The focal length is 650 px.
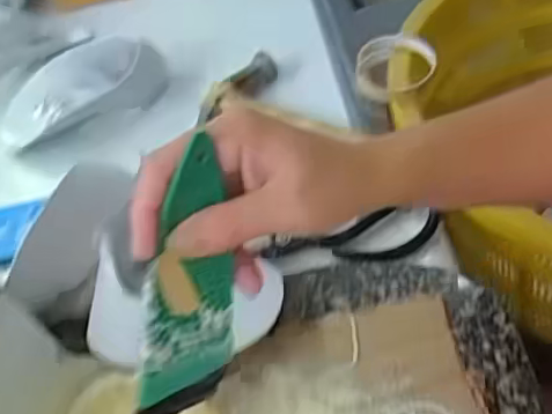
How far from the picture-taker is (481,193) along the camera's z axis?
34.1 centimetres

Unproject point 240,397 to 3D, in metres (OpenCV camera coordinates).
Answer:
(-0.021, 0.115, 0.395)

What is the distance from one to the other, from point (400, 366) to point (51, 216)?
0.876 ft

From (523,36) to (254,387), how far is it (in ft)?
1.904

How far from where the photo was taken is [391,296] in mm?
430

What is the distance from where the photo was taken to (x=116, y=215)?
1.593 feet

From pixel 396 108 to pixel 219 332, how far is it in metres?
0.331

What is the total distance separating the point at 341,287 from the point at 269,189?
19.3cm

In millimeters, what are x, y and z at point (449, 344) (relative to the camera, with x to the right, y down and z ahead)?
(107, 84, 395)

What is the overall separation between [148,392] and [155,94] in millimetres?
413

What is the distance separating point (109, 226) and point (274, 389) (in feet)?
0.581

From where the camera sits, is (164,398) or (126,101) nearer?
(164,398)

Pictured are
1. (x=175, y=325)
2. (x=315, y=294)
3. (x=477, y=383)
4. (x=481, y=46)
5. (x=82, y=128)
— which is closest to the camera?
(x=175, y=325)

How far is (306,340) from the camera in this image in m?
0.412

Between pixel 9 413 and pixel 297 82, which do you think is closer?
pixel 9 413

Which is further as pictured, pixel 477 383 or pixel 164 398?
pixel 477 383

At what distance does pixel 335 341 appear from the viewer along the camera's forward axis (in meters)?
0.407

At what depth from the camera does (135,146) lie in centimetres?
64.0

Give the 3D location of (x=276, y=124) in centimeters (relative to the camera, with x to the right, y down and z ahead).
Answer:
(0.0, -3.5, 27.8)

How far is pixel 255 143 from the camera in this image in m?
0.273

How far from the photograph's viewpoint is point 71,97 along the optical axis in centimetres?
63.9

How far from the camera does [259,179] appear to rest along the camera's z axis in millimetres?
275

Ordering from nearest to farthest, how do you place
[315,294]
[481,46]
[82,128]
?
[315,294]
[82,128]
[481,46]
